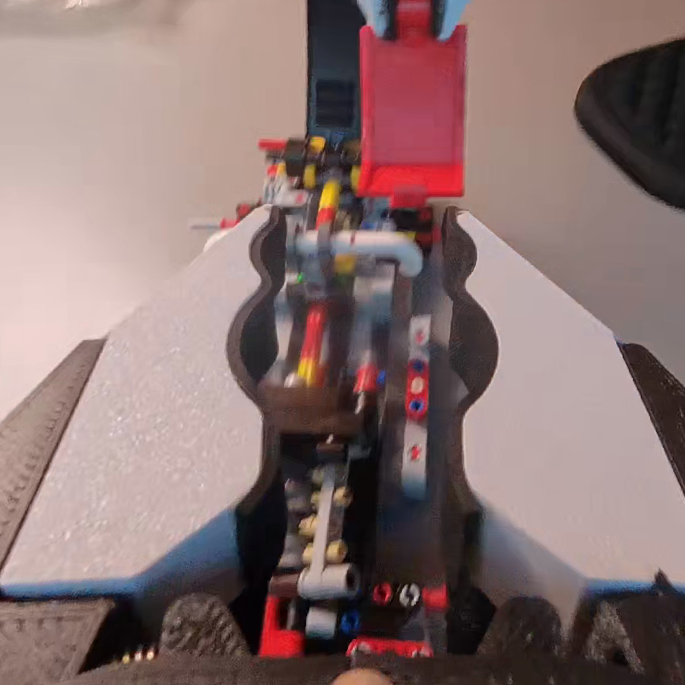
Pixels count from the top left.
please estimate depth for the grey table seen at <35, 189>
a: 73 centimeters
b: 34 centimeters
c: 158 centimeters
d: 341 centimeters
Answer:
b: 34 centimeters
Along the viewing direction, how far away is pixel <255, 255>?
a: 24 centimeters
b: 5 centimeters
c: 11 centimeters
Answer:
c: 11 centimeters
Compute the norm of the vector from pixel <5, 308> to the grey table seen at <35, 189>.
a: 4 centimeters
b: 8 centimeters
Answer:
b: 8 centimeters
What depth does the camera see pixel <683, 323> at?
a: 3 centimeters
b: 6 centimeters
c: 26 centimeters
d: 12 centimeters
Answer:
c: 26 centimeters
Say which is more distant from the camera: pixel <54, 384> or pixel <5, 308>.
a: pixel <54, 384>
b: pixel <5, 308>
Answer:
b: pixel <5, 308>
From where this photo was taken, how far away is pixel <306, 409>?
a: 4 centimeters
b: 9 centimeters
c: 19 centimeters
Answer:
c: 19 centimeters
